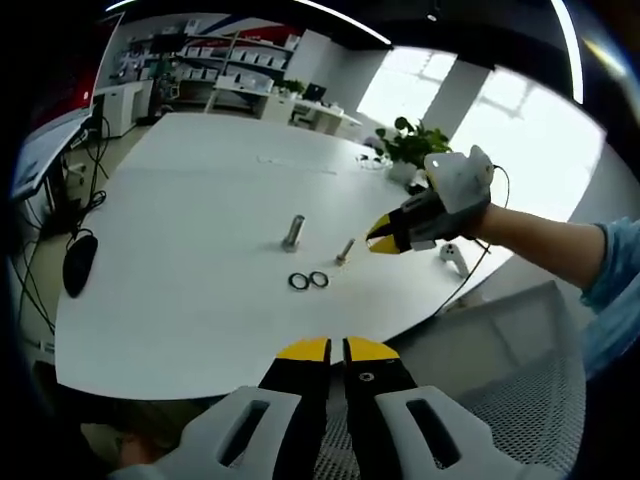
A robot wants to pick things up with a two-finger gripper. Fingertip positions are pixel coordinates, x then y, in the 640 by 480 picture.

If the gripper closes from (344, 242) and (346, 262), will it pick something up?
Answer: Yes

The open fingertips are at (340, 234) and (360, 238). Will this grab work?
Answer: No

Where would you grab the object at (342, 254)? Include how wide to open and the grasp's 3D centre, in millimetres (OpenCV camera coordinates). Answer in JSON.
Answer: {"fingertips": [[333, 249], [356, 254]], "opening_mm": 47, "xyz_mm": [22, 15, 390]}

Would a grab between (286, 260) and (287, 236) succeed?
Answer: No

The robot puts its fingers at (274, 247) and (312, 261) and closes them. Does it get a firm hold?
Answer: No

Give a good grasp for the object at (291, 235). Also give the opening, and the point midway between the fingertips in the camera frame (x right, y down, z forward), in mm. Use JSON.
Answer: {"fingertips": [[277, 225], [311, 239]], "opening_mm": 62, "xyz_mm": [-67, -19, 358]}

